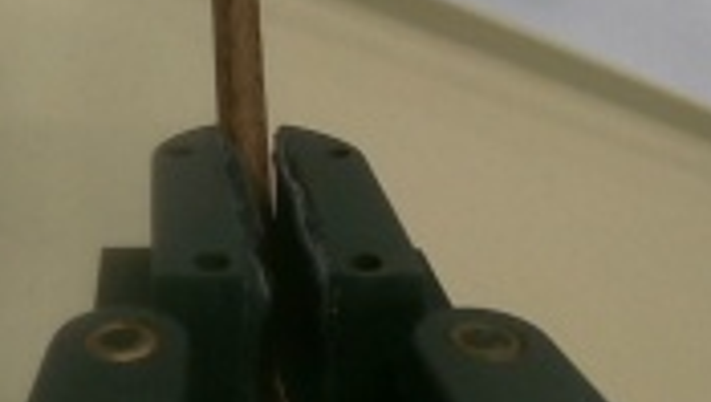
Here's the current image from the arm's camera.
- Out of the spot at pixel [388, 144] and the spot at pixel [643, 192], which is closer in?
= spot at pixel [388, 144]
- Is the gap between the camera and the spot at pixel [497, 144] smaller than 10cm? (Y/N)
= N
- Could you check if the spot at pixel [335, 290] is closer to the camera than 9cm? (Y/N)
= Y
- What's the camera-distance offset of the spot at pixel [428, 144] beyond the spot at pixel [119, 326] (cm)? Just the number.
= 16.5
